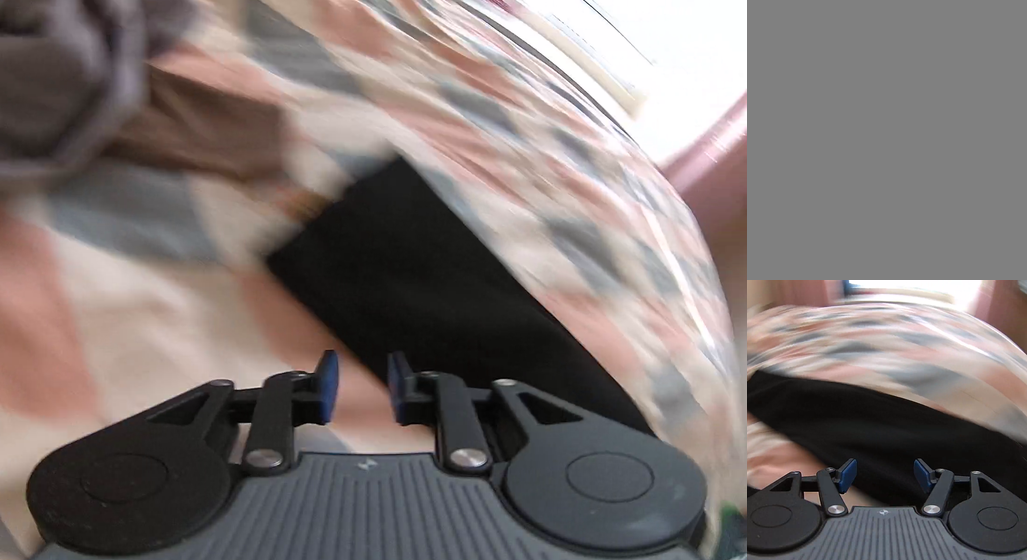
Can you tell how far the quilt located at (x=864, y=344) is from the camera? Use centimetres. Answer: approximately 49.8 centimeters
Which of the point at (x=937, y=373) or the point at (x=983, y=317) is the shorter distance from the camera? Answer: the point at (x=937, y=373)
The point at (x=845, y=296) and the point at (x=773, y=351): which one is nearer to the camera? Answer: the point at (x=773, y=351)
Order the point at (x=1003, y=424) and the point at (x=886, y=485) by distance to the camera: which is closest? Answer: the point at (x=886, y=485)
Camera-to-point at (x=755, y=446) range? Use centimetres. Answer: approximately 24.6 centimeters
